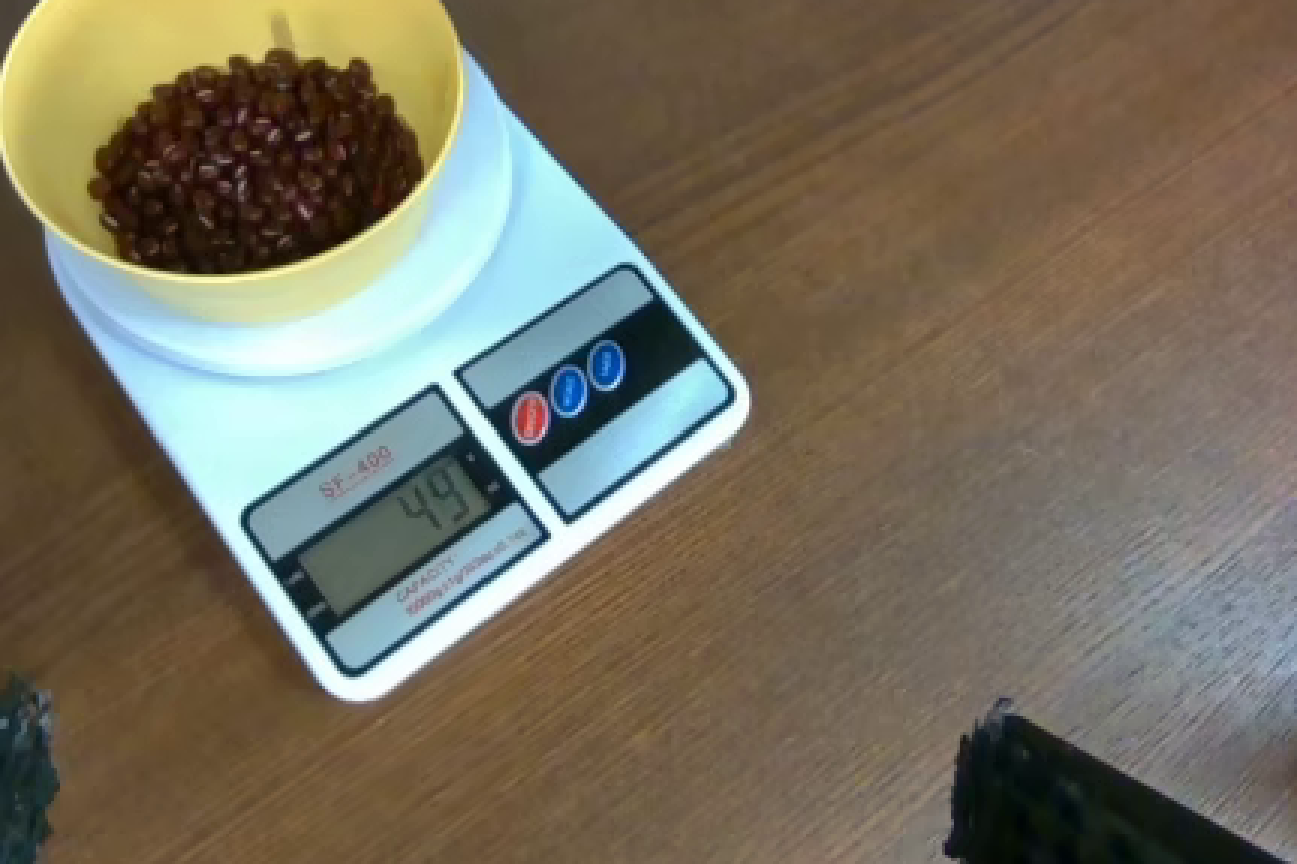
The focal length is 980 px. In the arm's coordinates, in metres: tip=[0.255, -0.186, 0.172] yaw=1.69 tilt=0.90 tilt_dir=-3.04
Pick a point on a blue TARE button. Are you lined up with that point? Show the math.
Blue TARE button: pixel (609, 356)
Spot straight below the gripper: (497, 837)
Gap right in the picture ≈ 0.032 m
Gap up in the picture ≈ 0.134 m
Picture right, in the arm's axes = (cos(yaw), sin(yaw)) = (cos(1.69), sin(1.69)) = (-0.119, 0.993)
Picture up, in the arm's axes = (-sin(yaw), cos(yaw)) = (-0.993, -0.119)
Move = gap right × picture right + gap up × picture up = 0.032 × (-0.119, 0.993) + 0.134 × (-0.993, -0.119) = (-0.137, 0.016) m
Goal = tip + move = (0.255, -0.186) + (-0.137, 0.016) = (0.118, -0.170) m
Distance to move = √((-0.137)² + 0.016²) = 0.138 m
Lined up (within 0.02 m)? 0.138 ≥ 0.02, so no
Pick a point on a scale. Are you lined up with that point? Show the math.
Scale: pixel (419, 438)
Spot straight below the gripper: (497, 837)
Gap right in the picture ≈ -0.025 m
Gap up in the picture ≈ 0.105 m
Picture right, in the arm's axes = (cos(yaw), sin(yaw)) = (cos(1.69), sin(1.69)) = (-0.119, 0.993)
Picture up, in the arm's axes = (-sin(yaw), cos(yaw)) = (-0.993, -0.119)
Move = gap right × picture right + gap up × picture up = -0.025 × (-0.119, 0.993) + 0.105 × (-0.993, -0.119) = (-0.101, -0.037) m
Goal = tip + move = (0.255, -0.186) + (-0.101, -0.037) = (0.154, -0.223) m
Distance to move = √((-0.101)² + (-0.037)²) = 0.108 m
Lined up (within 0.02 m)? 0.108 ≥ 0.02, so no
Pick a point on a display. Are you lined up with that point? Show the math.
Display: pixel (434, 504)
Spot straight below the gripper: (497, 837)
Gap right in the picture ≈ -0.019 m
Gap up in the picture ≈ 0.086 m
Picture right, in the arm's axes = (cos(yaw), sin(yaw)) = (cos(1.69), sin(1.69)) = (-0.119, 0.993)
Picture up, in the arm's axes = (-sin(yaw), cos(yaw)) = (-0.993, -0.119)
Move = gap right × picture right + gap up × picture up = -0.019 × (-0.119, 0.993) + 0.086 × (-0.993, -0.119) = (-0.083, -0.029) m
Goal = tip + move = (0.255, -0.186) + (-0.083, -0.029) = (0.172, -0.215) m
Distance to move = √((-0.083)² + (-0.029)²) = 0.088 m
Lined up (within 0.02 m)? 0.088 ≥ 0.02, so no
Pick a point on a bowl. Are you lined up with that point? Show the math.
Bowl: pixel (139, 19)
Spot straight below the gripper: (497, 837)
Gap right in the picture ≈ -0.107 m
Gap up in the picture ≈ 0.212 m
Picture right, in the arm's axes = (cos(yaw), sin(yaw)) = (cos(1.69), sin(1.69)) = (-0.119, 0.993)
Picture up, in the arm's axes = (-sin(yaw), cos(yaw)) = (-0.993, -0.119)
Move = gap right × picture right + gap up × picture up = -0.107 × (-0.119, 0.993) + 0.212 × (-0.993, -0.119) = (-0.198, -0.131) m
Goal = tip + move = (0.255, -0.186) + (-0.198, -0.131) = (0.057, -0.317) m
Distance to move = √((-0.198)² + (-0.131)²) = 0.237 m
Lined up (within 0.02 m)? 0.237 ≥ 0.02, so no
